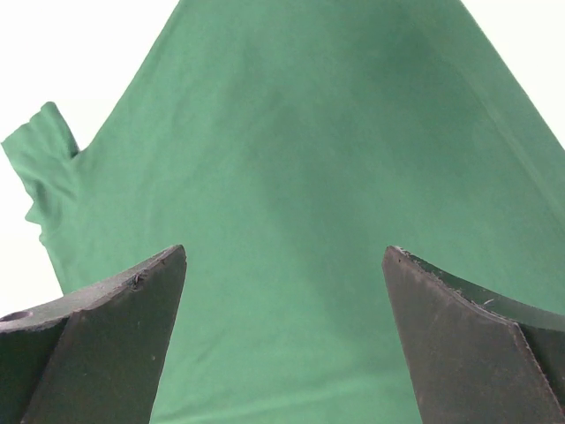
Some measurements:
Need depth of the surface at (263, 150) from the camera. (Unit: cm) 28.1
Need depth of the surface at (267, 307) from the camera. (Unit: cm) 33.1
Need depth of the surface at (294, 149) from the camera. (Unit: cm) 26.7
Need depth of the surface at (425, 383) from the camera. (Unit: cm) 10.8
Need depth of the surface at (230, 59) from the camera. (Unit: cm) 27.0
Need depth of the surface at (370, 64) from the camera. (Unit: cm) 22.3
